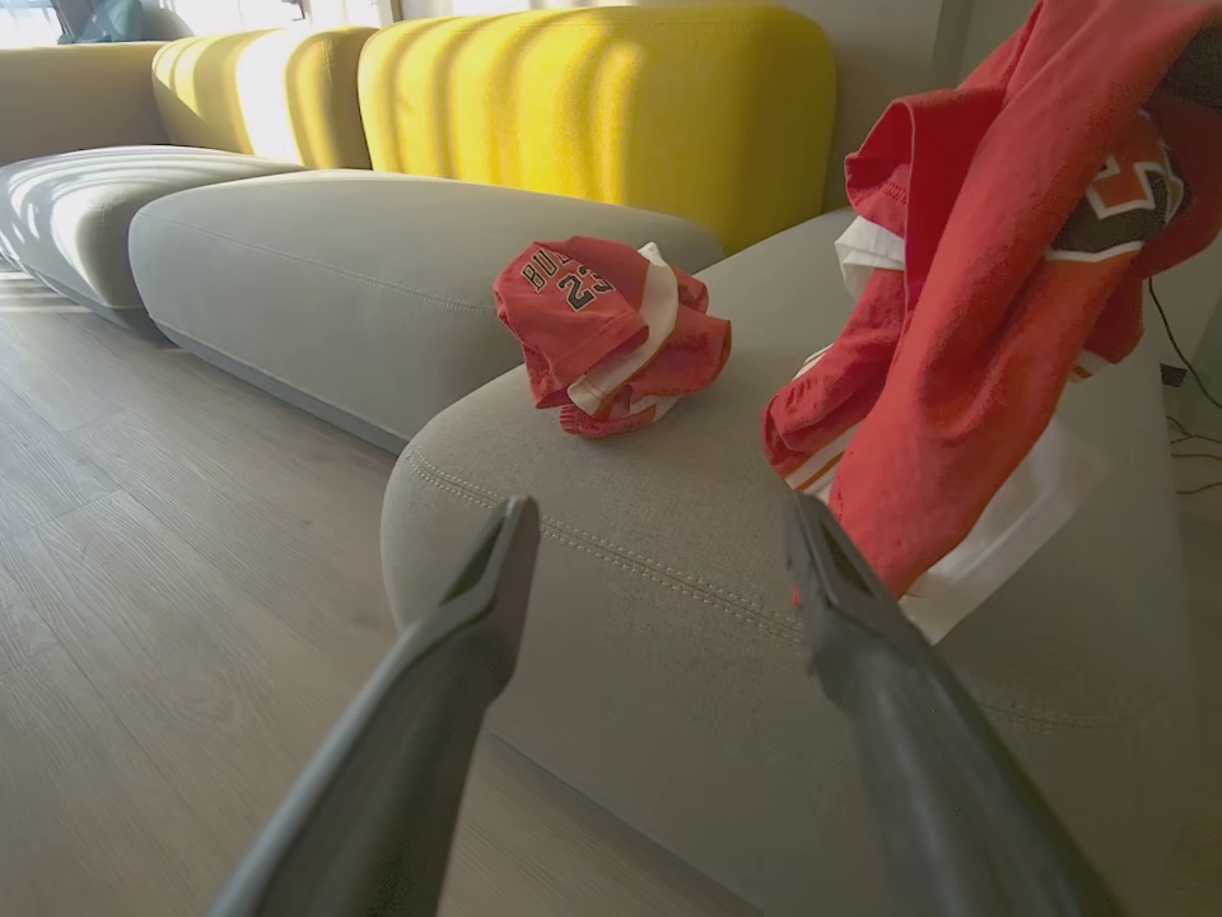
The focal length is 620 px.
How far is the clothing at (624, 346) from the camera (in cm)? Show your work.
Real size ≈ 14.1 cm
Opposite edges: (580, 237), (655, 419)
Apparent size = sqrt((655 - 580)^2 + (419 - 237)^2) = 197 px
Depth = focal length * real size / apparent size = 620 * 14.1 / 197 = 44.4 cm
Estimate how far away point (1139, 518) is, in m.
0.411
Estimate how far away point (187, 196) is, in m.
1.225
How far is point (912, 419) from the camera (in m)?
0.217
